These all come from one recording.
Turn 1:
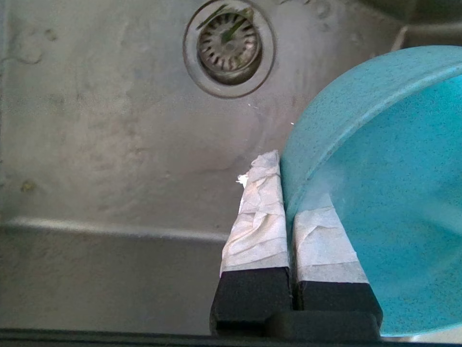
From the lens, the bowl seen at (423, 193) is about 14.9 centimetres away.
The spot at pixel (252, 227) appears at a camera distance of 9.0 centimetres.
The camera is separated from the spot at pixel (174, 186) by 41.9 centimetres.
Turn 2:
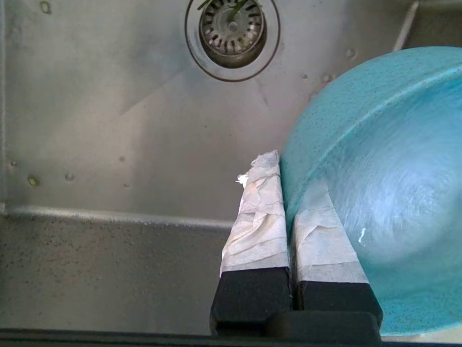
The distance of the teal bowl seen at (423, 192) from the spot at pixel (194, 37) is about 29.4 centimetres.
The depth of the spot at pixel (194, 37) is 35.3 centimetres.
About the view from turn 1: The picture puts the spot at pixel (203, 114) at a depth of 39.2 centimetres.
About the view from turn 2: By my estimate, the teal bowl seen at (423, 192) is 14.4 centimetres from the camera.
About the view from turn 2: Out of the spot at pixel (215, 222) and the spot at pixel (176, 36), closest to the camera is the spot at pixel (176, 36).
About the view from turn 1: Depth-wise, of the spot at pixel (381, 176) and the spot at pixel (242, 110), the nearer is the spot at pixel (381, 176).
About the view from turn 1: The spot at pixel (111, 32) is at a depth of 33.4 centimetres.
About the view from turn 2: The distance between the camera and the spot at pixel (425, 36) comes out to 36.1 centimetres.
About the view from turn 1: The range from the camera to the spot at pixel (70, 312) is 31.0 centimetres.
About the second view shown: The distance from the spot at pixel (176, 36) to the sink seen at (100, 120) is 12.6 centimetres.
